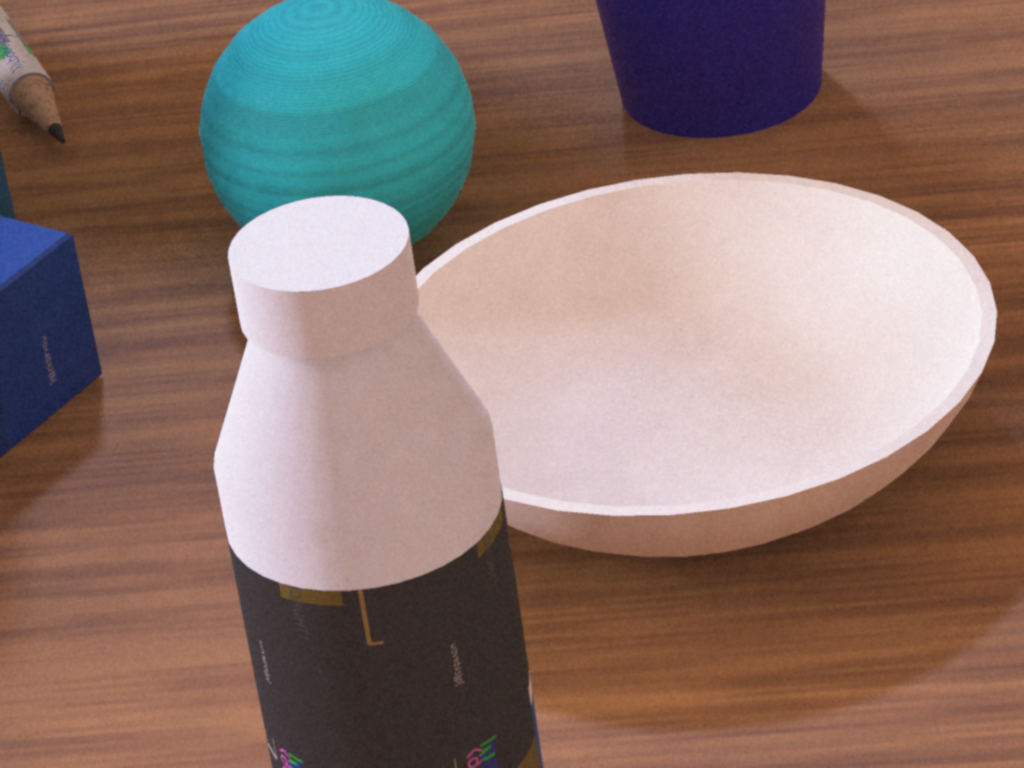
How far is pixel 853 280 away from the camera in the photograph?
825mm

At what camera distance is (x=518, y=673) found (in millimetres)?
676

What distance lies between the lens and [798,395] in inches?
32.07

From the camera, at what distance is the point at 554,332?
2.732 ft

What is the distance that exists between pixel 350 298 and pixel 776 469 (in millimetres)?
187

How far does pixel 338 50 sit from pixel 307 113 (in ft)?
0.052

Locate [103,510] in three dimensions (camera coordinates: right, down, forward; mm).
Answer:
(-86, 27, 817)

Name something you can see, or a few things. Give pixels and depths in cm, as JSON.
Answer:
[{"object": "bowl", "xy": [708, 355], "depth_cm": 83.2}, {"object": "ball", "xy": [338, 112], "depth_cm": 84.8}]

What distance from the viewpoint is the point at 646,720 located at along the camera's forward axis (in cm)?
73.5

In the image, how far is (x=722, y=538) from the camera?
29.36 inches

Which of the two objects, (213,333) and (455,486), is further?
(213,333)

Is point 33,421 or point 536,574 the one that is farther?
point 33,421

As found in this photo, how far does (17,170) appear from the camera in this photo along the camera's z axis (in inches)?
37.26

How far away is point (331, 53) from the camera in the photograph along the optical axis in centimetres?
85.1

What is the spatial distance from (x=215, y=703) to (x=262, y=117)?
15.4cm

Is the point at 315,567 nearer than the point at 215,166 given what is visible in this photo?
Yes

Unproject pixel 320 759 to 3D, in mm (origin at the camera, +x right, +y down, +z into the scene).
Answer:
(-33, 65, 670)

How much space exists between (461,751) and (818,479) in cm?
10.7
